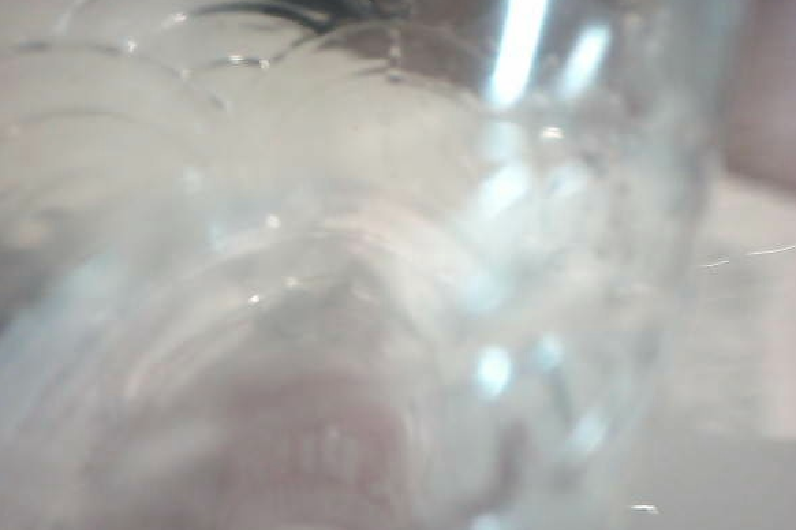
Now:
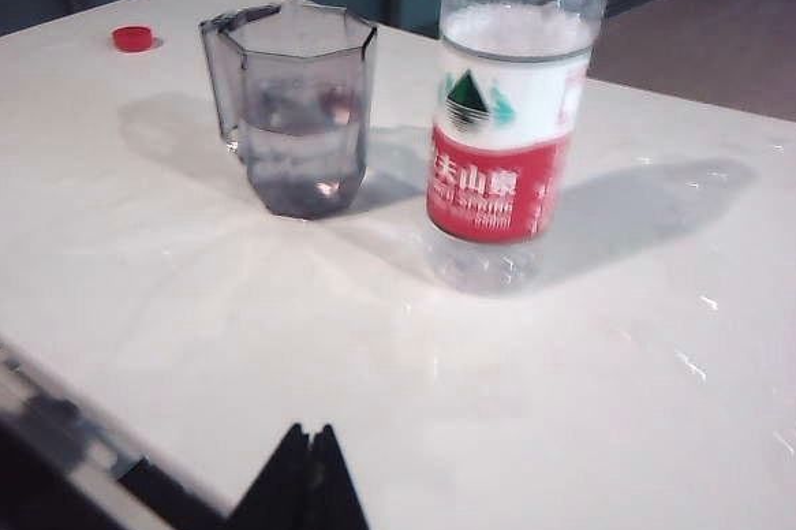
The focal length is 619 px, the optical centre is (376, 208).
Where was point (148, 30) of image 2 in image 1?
out of view
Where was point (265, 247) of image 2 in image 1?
out of view
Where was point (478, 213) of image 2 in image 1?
out of view
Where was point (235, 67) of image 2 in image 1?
out of view
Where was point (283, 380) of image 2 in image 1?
out of view
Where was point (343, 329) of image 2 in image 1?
out of view
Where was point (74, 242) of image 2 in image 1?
out of view
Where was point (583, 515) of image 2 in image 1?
out of view
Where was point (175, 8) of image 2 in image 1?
out of view
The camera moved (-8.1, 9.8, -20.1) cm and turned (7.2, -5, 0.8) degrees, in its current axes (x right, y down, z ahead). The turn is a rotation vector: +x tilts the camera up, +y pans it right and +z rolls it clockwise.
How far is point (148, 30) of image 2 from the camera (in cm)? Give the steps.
In image 1: out of view, so can't triangulate
Estimated depth ~ 56.8 cm
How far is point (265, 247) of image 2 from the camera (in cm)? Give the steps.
In image 1: out of view, so can't triangulate
Estimated depth ~ 34.1 cm
